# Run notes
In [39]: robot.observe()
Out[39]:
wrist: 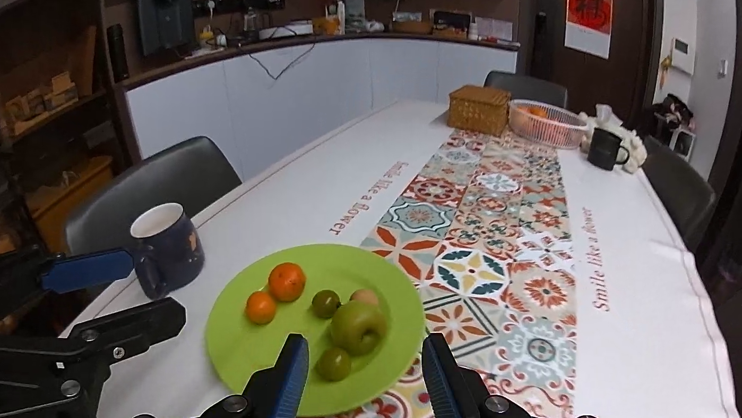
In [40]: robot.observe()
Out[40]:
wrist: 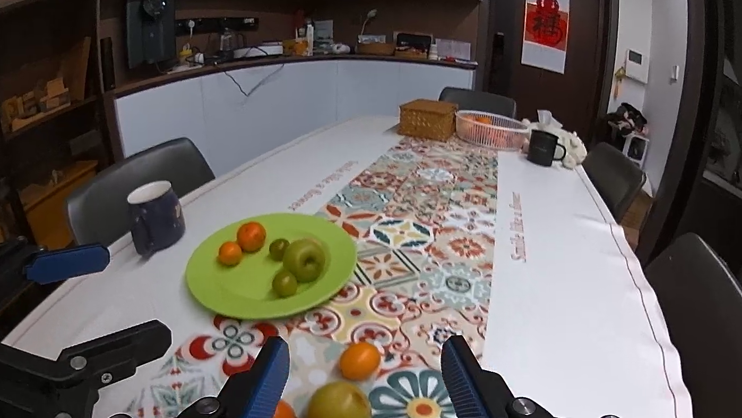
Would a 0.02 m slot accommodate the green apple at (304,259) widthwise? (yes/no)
no
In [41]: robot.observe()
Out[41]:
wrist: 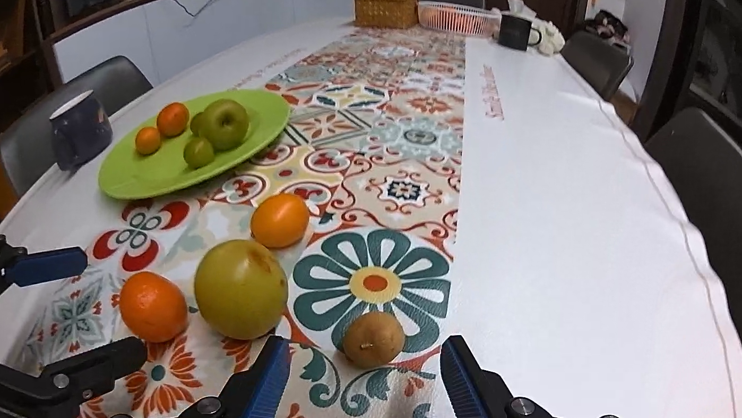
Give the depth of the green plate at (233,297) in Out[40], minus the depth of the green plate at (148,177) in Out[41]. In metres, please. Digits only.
0.085
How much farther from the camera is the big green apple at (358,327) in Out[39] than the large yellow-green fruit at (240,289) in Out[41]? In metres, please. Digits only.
0.136
